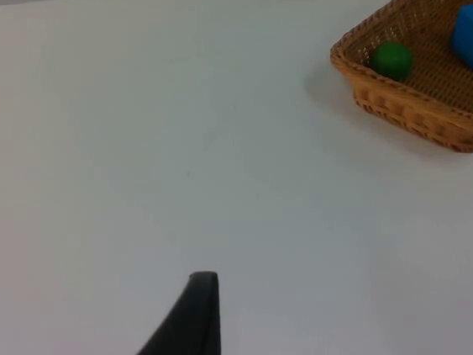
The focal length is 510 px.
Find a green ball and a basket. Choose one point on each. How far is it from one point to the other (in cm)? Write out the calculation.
Green ball: pixel (391, 59), depth: about 54.0 cm
Basket: pixel (406, 108), depth: about 49.5 cm
Offset across the image: about 5.5 cm
Depth offset = 54.0 - 49.5 = 4.5 cm
Straight-line distance = sqrt(offset across the image^2 + depth offset^2) = sqrt(5.5^2 + 4.5^2) = 7.1 cm
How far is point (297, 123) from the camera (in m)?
0.551
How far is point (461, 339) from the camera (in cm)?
39.4
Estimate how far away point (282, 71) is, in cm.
60.8
